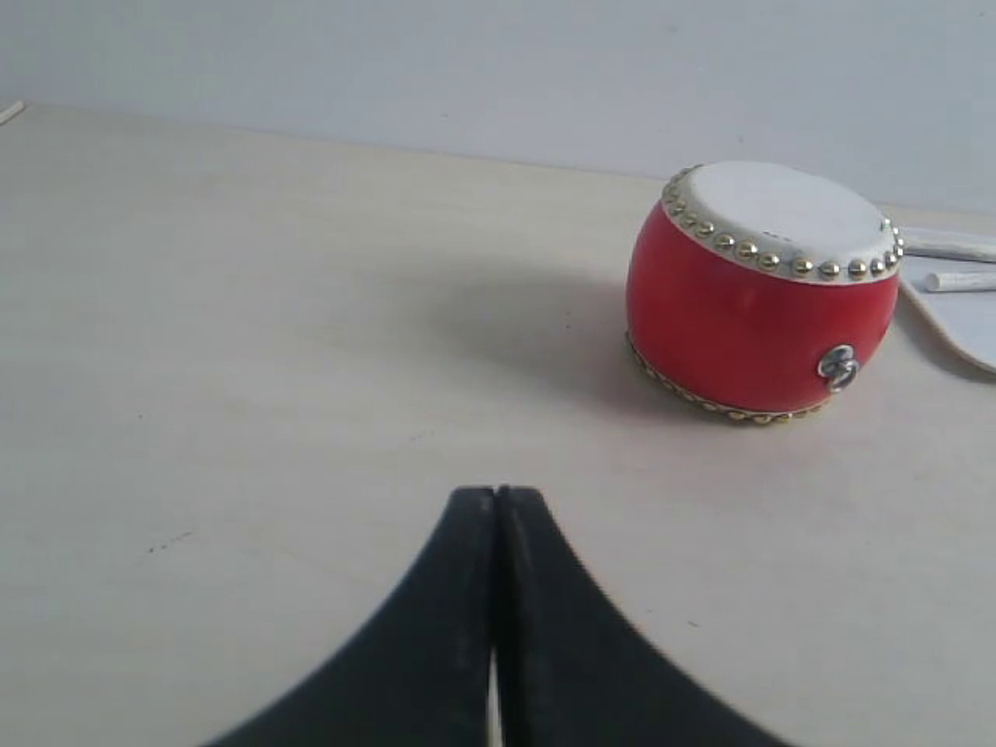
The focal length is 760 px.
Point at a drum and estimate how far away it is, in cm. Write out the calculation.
Position in the image: (763, 284)
Edge pixels: (636, 240), (879, 340)
Apparent size = sqrt((879 - 636)**2 + (340 - 240)**2) = 263 px
Real size ~ 12.9 cm
Depth = focal length * real size / apparent size = 760 * 12.9 / 263 = 37.3 cm
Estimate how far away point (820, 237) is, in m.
0.36
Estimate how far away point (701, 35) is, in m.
0.58
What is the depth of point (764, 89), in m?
0.60
